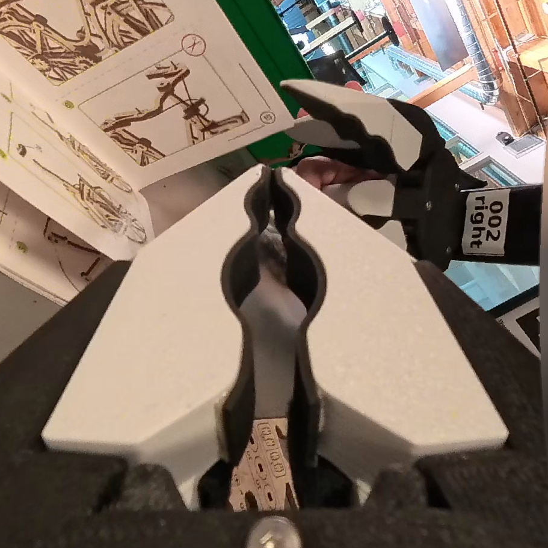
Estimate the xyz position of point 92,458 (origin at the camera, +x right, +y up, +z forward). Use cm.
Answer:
(-2.3, -2.3, 6.6)

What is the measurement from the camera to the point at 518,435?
0.068 m

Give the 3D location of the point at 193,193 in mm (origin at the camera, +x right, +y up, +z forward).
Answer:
(-52, 53, 308)

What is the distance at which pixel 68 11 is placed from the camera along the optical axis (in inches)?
6.36

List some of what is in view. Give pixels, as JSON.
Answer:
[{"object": "green bin", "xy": [239, 17]}]

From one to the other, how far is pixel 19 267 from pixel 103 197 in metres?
0.048

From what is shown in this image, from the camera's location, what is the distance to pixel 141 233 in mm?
197

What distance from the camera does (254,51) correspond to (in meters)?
0.426

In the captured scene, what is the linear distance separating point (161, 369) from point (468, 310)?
53 mm

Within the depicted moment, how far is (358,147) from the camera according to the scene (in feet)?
0.820

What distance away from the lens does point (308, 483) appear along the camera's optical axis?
248mm

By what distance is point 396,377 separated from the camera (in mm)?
75

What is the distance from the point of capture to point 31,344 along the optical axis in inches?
3.15
